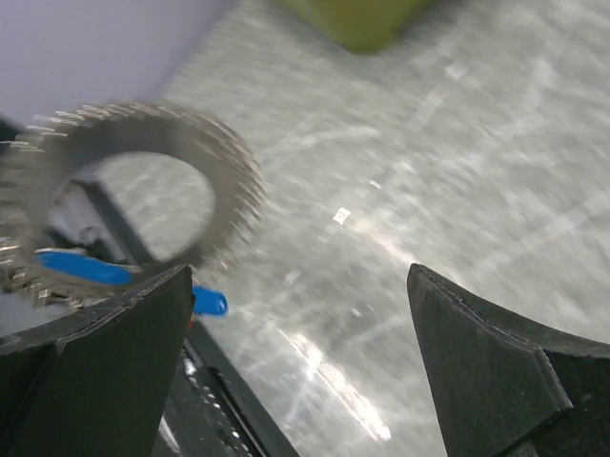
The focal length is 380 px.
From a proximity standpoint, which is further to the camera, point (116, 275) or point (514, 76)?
point (514, 76)

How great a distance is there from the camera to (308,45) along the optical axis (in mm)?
567

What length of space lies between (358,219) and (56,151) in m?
0.294

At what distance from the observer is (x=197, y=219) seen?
0.529 metres

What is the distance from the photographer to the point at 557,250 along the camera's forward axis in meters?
0.311

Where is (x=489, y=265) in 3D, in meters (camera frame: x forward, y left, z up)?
(0.330, -0.157, -0.034)

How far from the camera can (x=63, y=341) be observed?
2.96 inches

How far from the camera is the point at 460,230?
13.93 inches

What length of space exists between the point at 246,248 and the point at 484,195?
276 mm

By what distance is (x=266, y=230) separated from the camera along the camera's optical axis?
46.3 centimetres

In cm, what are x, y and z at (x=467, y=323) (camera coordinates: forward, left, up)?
(9.2, -3.8, -2.4)

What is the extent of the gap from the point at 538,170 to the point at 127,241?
1.838ft

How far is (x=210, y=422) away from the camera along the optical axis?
39.4 centimetres

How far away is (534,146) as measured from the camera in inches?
13.91

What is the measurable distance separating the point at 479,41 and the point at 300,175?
0.260m

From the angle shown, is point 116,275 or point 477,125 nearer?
point 116,275

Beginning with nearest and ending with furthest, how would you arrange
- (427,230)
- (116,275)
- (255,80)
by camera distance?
1. (116,275)
2. (427,230)
3. (255,80)

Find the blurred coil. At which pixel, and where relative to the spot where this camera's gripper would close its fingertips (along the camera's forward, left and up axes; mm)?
(143, 186), offset (475, 277, 86)
